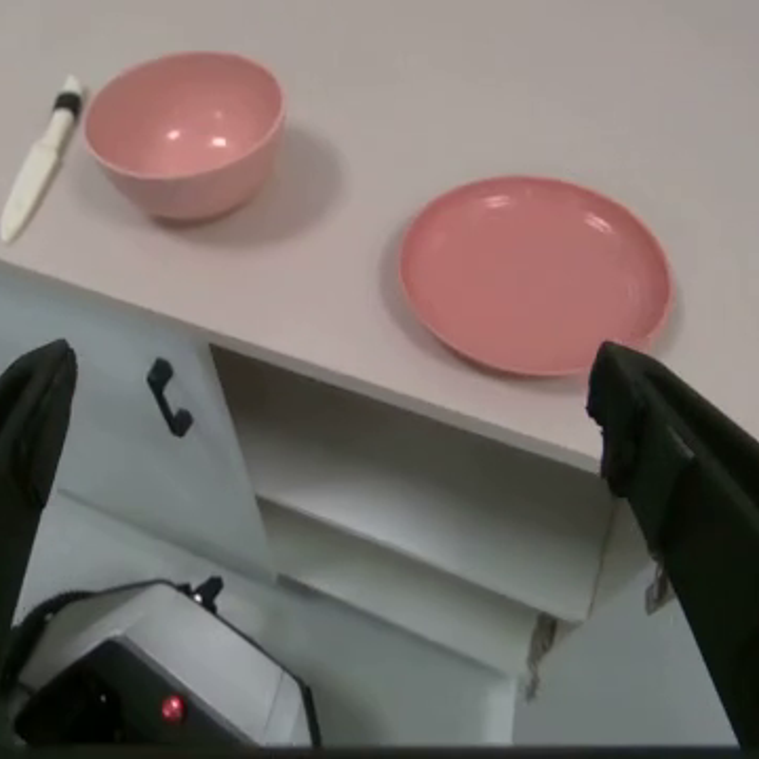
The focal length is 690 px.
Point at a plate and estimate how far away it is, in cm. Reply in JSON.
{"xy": [534, 264], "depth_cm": 46.2}
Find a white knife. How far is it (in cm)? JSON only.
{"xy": [47, 150], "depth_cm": 57.1}
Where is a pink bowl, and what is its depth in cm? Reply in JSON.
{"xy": [182, 125], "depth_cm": 53.8}
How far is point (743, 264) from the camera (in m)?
0.45
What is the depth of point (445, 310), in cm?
44.5
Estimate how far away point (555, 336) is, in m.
0.43
